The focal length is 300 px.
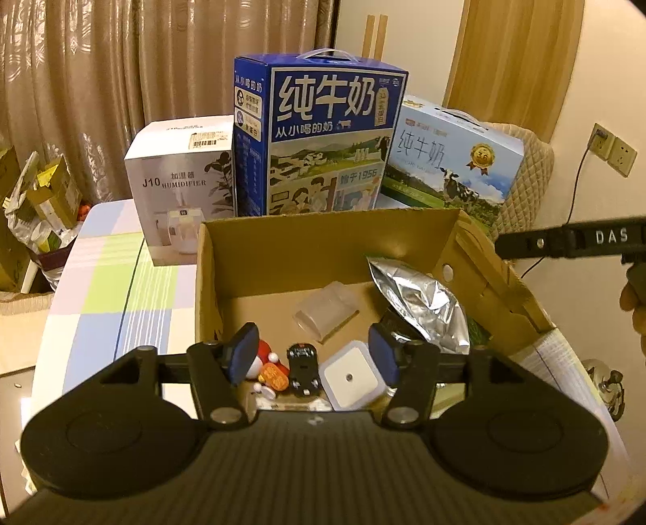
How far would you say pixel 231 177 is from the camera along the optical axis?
0.342m

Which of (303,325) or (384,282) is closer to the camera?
(384,282)

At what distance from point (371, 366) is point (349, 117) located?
30.0 cm

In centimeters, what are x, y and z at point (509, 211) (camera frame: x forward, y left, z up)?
(76.6, -58.7, 13.2)

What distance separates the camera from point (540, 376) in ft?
1.071

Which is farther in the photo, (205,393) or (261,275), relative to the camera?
(261,275)

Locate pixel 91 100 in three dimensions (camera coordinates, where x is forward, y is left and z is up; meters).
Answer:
(0.936, 1.000, 0.694)

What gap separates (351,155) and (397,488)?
0.414 m

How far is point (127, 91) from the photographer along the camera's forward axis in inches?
37.65

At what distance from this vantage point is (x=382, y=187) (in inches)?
24.46

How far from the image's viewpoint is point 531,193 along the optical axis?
0.749 metres

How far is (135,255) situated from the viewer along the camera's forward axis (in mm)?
422

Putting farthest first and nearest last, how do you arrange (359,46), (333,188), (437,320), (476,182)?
1. (359,46)
2. (476,182)
3. (333,188)
4. (437,320)

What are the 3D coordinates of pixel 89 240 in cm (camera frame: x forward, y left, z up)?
(42.9, 40.4, 2.8)

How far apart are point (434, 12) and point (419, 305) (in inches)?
26.70

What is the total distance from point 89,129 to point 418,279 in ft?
4.884

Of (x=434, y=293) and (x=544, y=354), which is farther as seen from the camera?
(x=544, y=354)

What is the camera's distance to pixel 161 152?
30.2cm

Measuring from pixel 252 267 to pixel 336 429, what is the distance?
0.311m

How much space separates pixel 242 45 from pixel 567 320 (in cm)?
163.5

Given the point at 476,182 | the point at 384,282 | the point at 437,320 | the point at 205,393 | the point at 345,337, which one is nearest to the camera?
the point at 205,393

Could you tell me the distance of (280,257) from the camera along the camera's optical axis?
355 millimetres

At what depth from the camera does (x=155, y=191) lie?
0.328 metres
